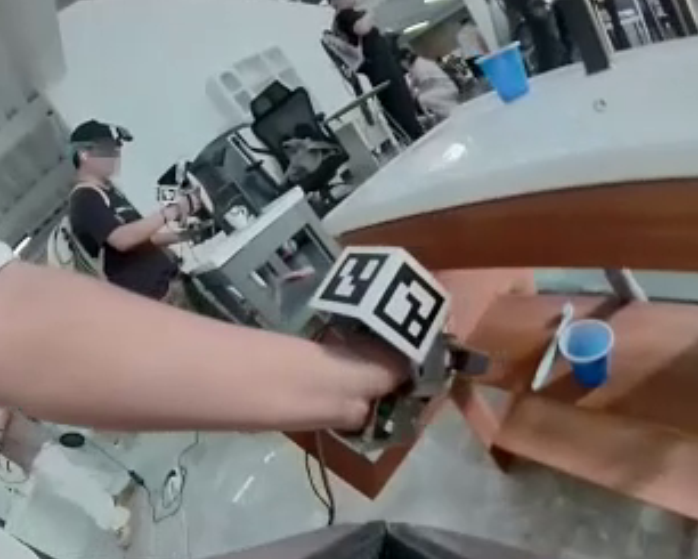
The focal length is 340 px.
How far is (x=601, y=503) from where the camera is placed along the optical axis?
0.534 metres

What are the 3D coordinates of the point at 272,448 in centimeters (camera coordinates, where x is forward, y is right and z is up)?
(142.9, -36.4, -74.9)

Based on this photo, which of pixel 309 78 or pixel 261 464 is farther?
pixel 309 78

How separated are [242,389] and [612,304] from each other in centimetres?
58.6

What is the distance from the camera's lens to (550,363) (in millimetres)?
477

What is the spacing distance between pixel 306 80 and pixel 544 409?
4481 millimetres

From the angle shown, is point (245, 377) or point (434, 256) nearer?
point (245, 377)

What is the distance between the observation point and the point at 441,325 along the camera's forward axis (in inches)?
11.21

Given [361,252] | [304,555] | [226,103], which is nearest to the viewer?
[304,555]

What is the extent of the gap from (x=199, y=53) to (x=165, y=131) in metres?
1.039

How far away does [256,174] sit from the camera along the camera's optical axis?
255.5cm

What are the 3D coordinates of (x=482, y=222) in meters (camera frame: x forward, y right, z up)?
(0.306, 0.121, 0.056)

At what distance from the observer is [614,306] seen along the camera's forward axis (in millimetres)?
481

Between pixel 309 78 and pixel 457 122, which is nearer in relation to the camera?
pixel 457 122

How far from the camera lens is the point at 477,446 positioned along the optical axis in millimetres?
858

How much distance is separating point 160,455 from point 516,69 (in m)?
2.749

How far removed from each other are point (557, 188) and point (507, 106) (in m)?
0.347

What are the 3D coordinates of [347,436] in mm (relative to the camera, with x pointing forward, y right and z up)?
(274, -3, -134)

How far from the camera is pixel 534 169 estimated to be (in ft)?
0.787

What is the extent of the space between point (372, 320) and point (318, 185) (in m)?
2.369

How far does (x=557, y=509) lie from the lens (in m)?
0.584

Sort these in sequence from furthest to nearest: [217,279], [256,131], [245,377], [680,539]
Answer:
[256,131] → [217,279] → [680,539] → [245,377]

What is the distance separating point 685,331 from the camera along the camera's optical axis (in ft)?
1.181
